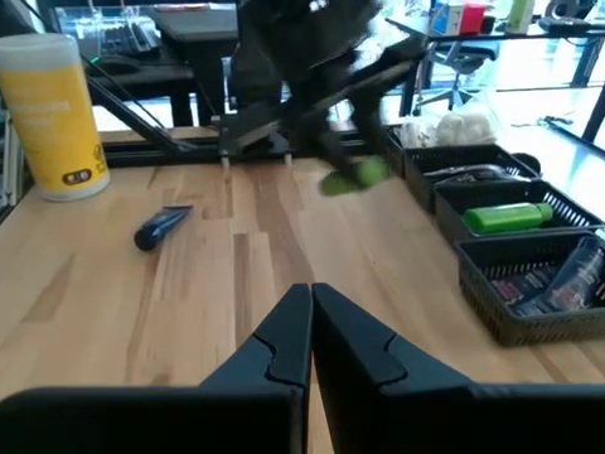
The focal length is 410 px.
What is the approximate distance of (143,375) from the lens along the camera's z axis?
344mm

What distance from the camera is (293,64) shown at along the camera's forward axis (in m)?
0.322

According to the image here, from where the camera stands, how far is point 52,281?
437 millimetres

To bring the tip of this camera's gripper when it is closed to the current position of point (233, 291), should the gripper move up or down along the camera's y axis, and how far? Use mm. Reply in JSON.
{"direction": "down", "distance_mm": 51}

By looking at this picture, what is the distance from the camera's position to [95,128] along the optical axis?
57.1 cm

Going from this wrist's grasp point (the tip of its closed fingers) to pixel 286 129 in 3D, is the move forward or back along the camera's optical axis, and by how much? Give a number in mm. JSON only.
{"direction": "forward", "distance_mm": 221}

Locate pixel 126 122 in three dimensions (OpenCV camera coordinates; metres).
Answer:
(-0.283, -0.167, 0.640)

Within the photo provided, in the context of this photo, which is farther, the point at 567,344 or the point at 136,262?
the point at 136,262

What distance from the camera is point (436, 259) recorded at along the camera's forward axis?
0.492 metres

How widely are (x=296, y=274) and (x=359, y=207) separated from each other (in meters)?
0.173

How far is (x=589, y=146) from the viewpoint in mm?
2863

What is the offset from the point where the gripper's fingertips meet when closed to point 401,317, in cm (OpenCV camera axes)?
(9.4, 7.1, 30.5)

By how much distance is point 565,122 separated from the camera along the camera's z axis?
321.8cm

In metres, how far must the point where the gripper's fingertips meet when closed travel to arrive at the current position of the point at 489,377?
0.312

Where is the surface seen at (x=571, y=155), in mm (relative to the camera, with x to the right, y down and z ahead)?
(1710, -455, 2709)

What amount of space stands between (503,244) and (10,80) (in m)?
0.606

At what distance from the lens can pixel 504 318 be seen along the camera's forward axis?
367 millimetres

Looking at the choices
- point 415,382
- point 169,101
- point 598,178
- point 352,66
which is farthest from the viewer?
point 598,178

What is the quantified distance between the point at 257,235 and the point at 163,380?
0.227 meters

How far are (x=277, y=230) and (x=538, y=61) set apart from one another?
402.5cm

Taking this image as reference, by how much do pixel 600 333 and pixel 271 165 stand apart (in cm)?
48.8

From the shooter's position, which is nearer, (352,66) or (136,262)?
(352,66)

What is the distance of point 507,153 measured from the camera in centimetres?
61.9

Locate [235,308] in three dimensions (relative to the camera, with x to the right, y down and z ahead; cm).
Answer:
(-7.0, 8.3, 41.6)

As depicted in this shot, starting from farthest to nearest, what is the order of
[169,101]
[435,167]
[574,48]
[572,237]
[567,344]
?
1. [574,48]
2. [169,101]
3. [435,167]
4. [572,237]
5. [567,344]

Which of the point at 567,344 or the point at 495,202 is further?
the point at 495,202

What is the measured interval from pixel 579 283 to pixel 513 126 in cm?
315.9
